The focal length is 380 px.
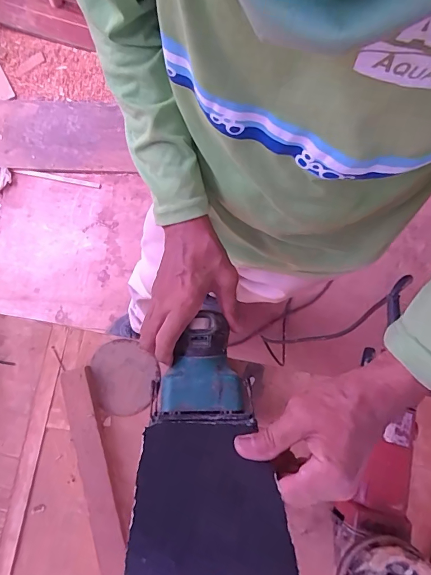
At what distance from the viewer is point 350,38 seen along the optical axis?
0.166 meters

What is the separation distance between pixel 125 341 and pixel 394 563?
34.2 centimetres

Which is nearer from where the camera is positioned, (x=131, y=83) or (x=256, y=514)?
(x=256, y=514)

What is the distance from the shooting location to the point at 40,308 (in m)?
1.346

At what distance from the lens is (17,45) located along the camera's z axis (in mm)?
1428

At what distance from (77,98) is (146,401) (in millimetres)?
1427

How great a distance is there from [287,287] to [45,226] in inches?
42.92

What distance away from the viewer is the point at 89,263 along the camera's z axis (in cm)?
139.2

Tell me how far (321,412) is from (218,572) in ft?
0.455

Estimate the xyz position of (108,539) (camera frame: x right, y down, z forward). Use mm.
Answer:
(-123, 280, 431)

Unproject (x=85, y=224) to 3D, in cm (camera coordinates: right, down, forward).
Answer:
(-51.1, -25.0, 140.7)

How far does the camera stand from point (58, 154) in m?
1.411

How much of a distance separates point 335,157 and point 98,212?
49.01 inches

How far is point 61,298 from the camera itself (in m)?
1.366

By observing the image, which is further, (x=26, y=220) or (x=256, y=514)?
(x=26, y=220)

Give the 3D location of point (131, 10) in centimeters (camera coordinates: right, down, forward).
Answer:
(-7.4, -24.4, 31.1)

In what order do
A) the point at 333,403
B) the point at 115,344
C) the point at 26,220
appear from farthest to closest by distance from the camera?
the point at 26,220 → the point at 115,344 → the point at 333,403

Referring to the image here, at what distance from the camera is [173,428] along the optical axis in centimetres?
37.0

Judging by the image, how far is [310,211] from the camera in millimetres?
402

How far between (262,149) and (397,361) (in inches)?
8.36

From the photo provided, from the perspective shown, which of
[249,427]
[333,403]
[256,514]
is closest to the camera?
[256,514]

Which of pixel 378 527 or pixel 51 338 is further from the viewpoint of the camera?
pixel 51 338

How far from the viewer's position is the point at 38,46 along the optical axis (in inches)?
56.62
